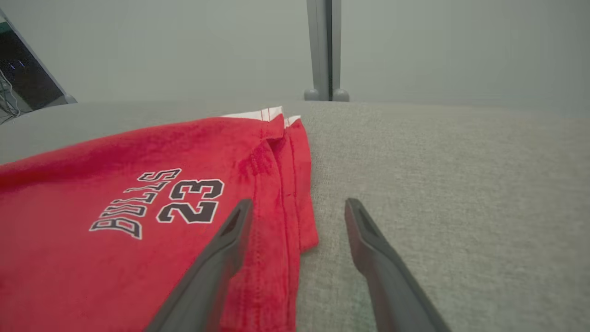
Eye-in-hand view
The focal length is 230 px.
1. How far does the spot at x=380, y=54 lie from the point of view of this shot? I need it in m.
I'd estimate 0.472 m.
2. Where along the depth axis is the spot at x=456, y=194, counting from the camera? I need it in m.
Around 0.132 m.
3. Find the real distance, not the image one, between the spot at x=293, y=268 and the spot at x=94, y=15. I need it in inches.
They're about 34.8 in apart.
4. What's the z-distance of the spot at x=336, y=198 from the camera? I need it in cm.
Somewhere near 13.9 cm.
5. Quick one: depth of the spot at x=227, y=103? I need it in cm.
I'd say 29.0 cm.
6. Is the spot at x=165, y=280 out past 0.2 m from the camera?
No
